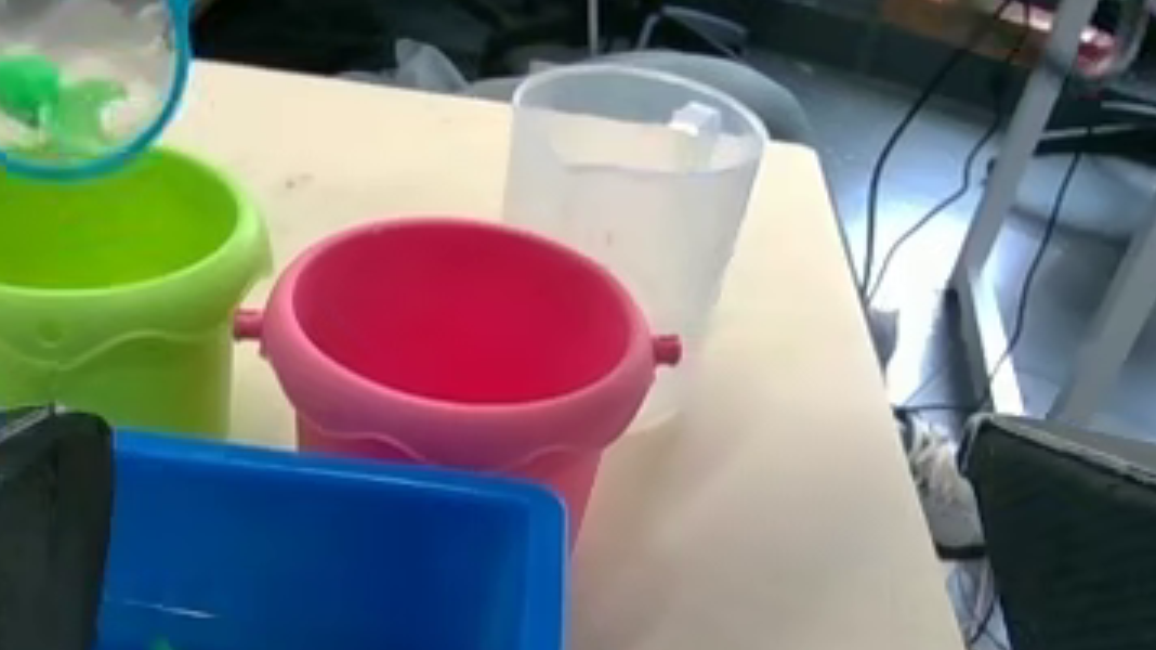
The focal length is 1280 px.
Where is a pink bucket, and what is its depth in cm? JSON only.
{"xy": [427, 339], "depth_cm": 41.6}
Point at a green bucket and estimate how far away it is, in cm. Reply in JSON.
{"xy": [125, 329], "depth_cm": 35.8}
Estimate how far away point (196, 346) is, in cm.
37.6
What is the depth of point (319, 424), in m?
0.351
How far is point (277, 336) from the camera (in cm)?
35.0
